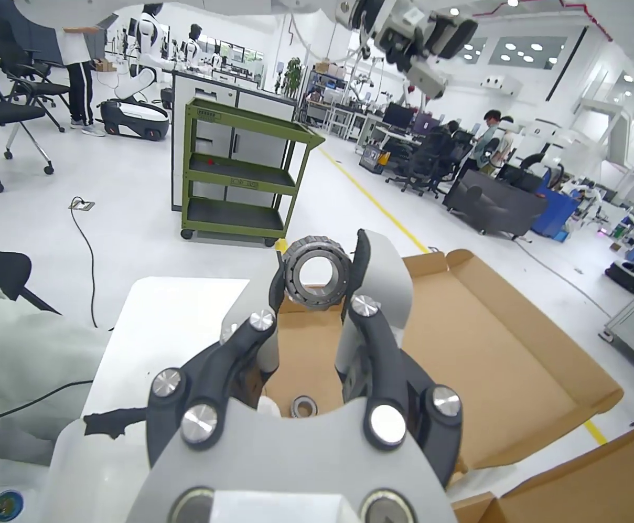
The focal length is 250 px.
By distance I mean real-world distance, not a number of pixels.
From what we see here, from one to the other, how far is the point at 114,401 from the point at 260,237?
1.444m

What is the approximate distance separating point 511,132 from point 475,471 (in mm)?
3423

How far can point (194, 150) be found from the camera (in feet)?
4.635

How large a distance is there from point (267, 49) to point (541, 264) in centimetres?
571.0

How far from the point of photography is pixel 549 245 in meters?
3.256

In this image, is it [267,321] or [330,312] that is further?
[330,312]

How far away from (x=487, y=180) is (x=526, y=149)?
0.477m

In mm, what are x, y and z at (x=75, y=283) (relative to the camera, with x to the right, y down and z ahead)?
(-1077, 98, 1027)

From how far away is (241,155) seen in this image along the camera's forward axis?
1506 mm

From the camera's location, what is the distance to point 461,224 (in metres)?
2.933

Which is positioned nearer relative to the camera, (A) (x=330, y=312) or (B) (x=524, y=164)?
(A) (x=330, y=312)

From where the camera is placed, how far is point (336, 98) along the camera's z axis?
185.03 inches

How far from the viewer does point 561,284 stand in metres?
2.438

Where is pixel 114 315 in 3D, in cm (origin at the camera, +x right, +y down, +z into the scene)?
(-83.6, 22.3, 97.3)

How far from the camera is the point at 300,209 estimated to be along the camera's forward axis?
6.973 ft

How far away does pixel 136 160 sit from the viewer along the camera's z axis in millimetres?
2081

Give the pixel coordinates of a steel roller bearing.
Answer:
(314, 280)

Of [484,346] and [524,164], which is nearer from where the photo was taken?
[484,346]
